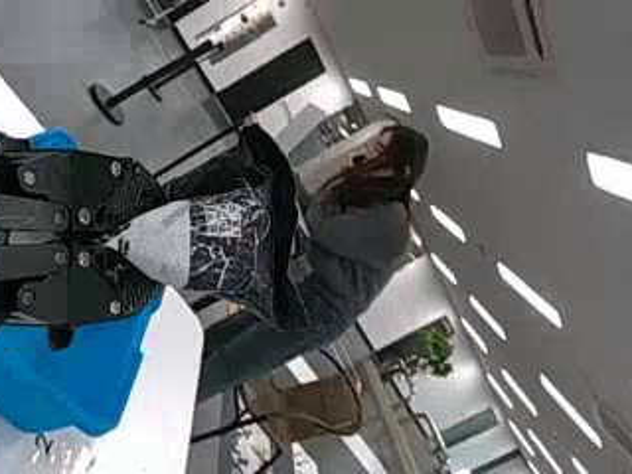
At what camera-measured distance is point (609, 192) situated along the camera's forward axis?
296.5cm

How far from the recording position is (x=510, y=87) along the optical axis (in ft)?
11.165

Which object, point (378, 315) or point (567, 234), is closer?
point (567, 234)

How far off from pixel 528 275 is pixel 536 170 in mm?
1649

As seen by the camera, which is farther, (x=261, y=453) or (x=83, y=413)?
(x=261, y=453)

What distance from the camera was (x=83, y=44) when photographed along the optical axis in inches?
135.49

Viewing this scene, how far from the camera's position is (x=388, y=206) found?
147.5 cm

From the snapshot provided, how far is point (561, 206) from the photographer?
3.590 meters

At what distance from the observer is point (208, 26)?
663.2 centimetres

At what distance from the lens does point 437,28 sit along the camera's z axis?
3943 millimetres

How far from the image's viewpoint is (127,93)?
10.707 ft

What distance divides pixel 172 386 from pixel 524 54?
3.271m

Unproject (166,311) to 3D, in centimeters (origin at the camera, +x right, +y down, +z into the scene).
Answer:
(-25.5, 12.6, 72.3)

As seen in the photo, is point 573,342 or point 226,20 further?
point 226,20

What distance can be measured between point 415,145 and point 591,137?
201.3 cm

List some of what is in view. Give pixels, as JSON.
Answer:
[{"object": "packet", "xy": [243, 245]}]

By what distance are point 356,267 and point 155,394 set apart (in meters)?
1.040

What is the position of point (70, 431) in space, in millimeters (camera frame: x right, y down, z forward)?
(-239, 190, 407)
